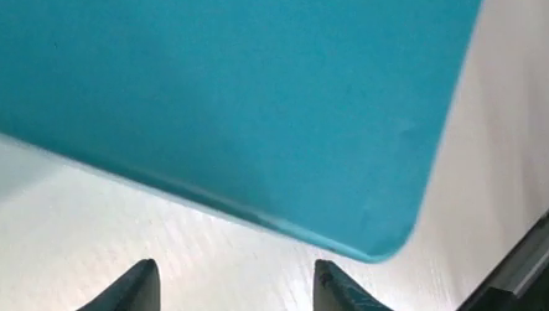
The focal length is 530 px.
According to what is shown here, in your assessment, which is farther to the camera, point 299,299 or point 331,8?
point 299,299

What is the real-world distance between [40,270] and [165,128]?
0.085m

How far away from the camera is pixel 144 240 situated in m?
0.202

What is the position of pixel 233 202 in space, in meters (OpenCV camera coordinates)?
(-0.011, 0.013, 0.146)

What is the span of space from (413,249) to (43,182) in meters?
0.222

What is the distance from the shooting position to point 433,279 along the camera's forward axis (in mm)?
339

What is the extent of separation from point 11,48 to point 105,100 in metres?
0.022

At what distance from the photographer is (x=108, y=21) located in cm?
12.0

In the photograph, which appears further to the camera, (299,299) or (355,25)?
(299,299)

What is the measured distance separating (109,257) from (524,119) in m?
0.316

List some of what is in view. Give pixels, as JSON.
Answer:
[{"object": "box", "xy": [172, 56]}]

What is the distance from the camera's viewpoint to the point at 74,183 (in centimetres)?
18.2

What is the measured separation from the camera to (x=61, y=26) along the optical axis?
0.371 feet

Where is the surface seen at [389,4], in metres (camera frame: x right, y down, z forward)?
(0.037, -0.048, 0.179)

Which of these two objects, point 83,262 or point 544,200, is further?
point 544,200

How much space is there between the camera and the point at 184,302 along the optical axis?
8.54 inches

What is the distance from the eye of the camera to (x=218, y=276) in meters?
0.227

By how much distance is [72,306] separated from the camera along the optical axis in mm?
185
